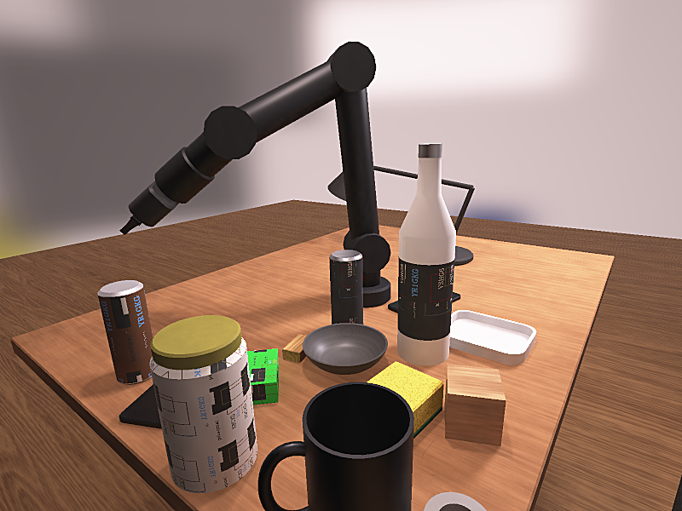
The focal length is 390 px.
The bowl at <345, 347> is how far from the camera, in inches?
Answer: 23.6 inches
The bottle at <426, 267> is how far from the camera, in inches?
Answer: 20.2 inches
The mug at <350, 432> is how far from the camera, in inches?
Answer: 13.7 inches
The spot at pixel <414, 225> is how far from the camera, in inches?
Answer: 20.1 inches
